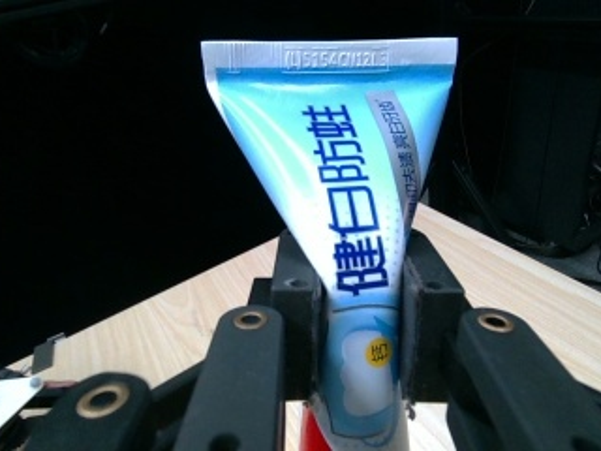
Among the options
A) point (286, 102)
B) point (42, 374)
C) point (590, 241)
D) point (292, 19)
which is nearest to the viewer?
point (286, 102)

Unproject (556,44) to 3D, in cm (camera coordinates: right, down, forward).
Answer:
(66.7, -47.2, 103.9)

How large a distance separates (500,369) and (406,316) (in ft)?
0.080

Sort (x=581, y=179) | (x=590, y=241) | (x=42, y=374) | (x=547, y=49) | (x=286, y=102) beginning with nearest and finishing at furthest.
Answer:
1. (x=286, y=102)
2. (x=42, y=374)
3. (x=547, y=49)
4. (x=581, y=179)
5. (x=590, y=241)

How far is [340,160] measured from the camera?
8.8 centimetres

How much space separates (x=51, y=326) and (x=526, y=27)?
53.76 inches

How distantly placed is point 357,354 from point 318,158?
42 millimetres

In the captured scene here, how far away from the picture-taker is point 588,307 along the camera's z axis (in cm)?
37.9

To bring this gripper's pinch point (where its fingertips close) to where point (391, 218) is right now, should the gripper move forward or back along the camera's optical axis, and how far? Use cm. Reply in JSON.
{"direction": "back", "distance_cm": 2.6}

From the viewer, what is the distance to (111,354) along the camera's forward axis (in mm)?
454

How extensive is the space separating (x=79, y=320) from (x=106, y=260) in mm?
165

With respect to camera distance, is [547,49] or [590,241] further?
[590,241]

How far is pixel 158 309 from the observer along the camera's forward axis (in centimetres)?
50.1

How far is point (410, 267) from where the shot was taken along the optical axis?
0.278ft

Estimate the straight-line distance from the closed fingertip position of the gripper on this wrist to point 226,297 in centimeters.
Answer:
40.1

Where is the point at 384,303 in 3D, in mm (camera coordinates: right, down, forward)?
(17, 16, 84)

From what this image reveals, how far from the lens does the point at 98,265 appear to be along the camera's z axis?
3.157 ft

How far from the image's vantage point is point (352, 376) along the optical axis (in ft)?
0.280

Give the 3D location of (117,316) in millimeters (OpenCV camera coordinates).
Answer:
(-224, 111, 503)

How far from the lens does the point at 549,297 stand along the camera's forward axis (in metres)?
0.396

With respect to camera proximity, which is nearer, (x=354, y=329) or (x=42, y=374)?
(x=354, y=329)

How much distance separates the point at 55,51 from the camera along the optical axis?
2.605ft

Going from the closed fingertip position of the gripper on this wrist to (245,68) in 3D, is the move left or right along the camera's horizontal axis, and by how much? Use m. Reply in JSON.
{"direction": "left", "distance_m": 0.024}

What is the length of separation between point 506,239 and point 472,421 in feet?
4.644

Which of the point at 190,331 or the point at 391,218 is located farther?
the point at 190,331

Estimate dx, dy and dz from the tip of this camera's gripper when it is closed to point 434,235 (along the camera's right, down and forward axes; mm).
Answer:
(159, 7, 401)

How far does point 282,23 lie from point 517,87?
0.702 metres
